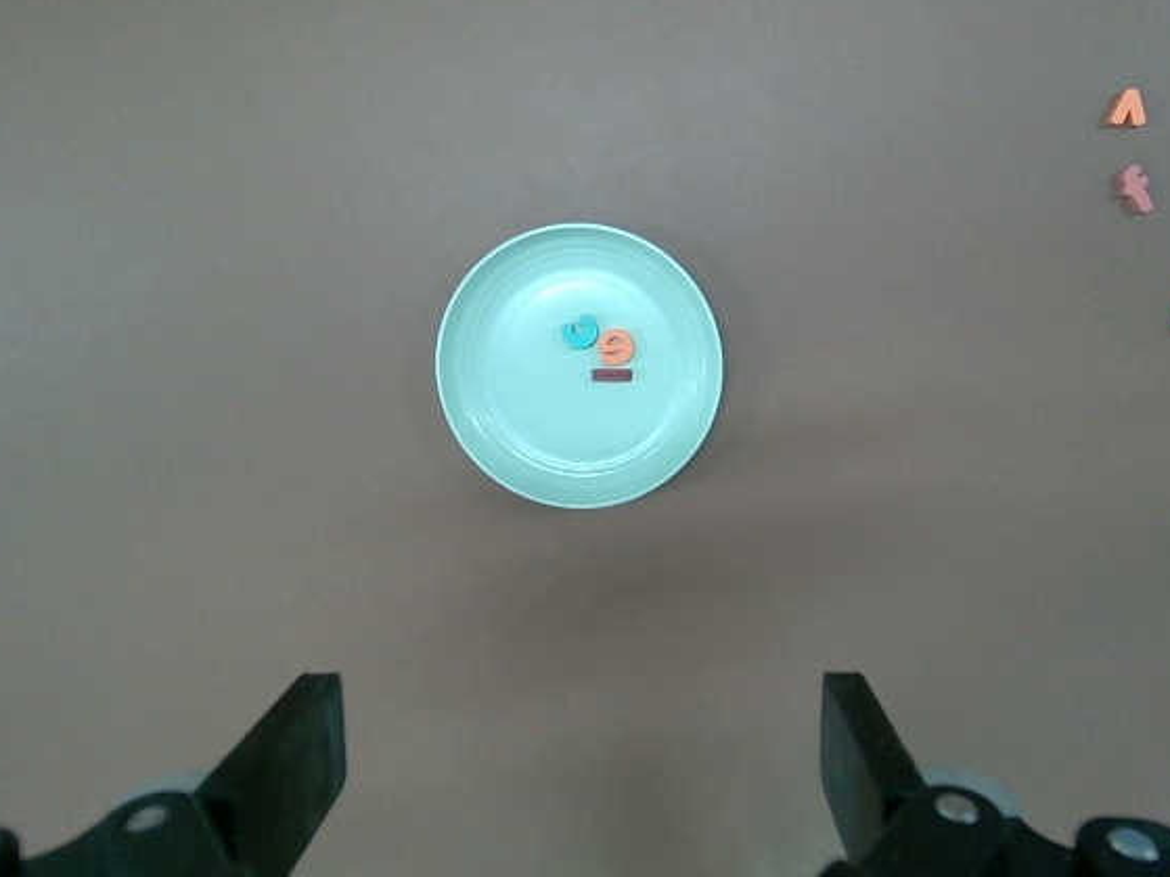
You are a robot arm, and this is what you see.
> Planning a pinch grasp on the green plate at <568, 438>: how wide is it? Tell me briefly.
Side to side, the width of the green plate at <568, 438> is about 19.6 centimetres.
> Could you estimate how far the green plate at <568, 438> is from the camera? Tell me briefly.
The z-distance from the camera to the green plate at <568, 438> is 58.1 centimetres.
